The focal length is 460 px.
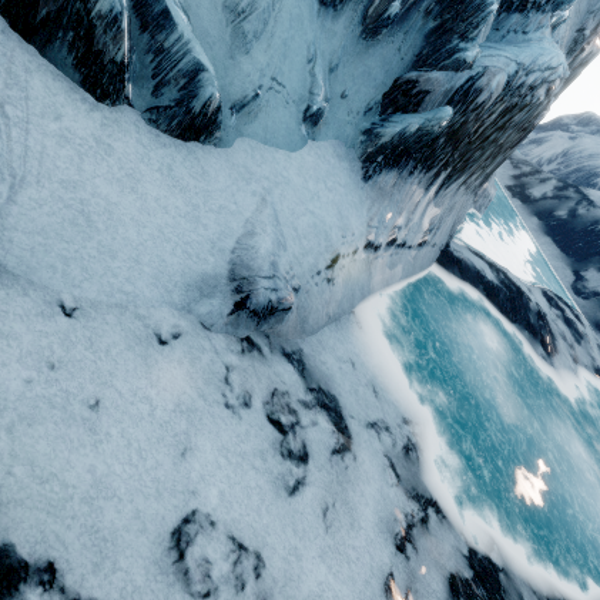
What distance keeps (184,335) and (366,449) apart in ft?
12.8

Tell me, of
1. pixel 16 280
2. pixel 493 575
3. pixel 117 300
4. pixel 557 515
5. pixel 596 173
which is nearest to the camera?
pixel 16 280

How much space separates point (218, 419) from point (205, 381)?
0.55m

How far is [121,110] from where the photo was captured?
21.0 feet

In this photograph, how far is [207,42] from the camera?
7.40m

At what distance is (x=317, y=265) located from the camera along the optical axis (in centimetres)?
905

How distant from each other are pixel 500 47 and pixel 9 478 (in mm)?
13196

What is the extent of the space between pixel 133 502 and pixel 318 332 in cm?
520

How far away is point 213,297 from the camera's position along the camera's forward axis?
678cm

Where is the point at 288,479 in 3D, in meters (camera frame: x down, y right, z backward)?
(2.48, -0.17, -6.21)

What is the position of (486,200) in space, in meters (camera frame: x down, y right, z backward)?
(-5.54, 10.38, -26.48)

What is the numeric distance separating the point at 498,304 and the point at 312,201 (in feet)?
40.3

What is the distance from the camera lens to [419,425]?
10.2 metres

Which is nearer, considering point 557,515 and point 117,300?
point 117,300

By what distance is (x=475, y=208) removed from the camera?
83.8 feet

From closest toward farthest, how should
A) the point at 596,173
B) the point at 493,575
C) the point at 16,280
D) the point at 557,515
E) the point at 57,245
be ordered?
1. the point at 16,280
2. the point at 57,245
3. the point at 493,575
4. the point at 557,515
5. the point at 596,173

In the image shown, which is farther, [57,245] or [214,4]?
[214,4]

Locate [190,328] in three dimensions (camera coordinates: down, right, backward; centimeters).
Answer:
(41, -157, -636)

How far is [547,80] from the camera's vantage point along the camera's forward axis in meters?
12.0

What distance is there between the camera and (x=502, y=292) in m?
19.3

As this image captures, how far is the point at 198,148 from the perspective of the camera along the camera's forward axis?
7.40 meters

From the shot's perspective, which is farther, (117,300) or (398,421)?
(398,421)

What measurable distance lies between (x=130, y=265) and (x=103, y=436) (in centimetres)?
229
